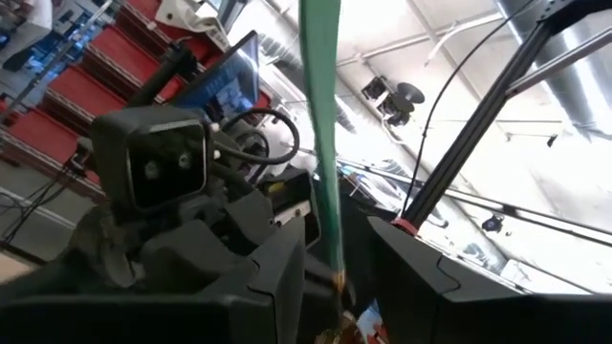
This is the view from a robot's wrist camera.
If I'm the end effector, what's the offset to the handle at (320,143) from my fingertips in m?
left: 0.006 meters, then up: 0.032 meters, then back: 0.003 meters
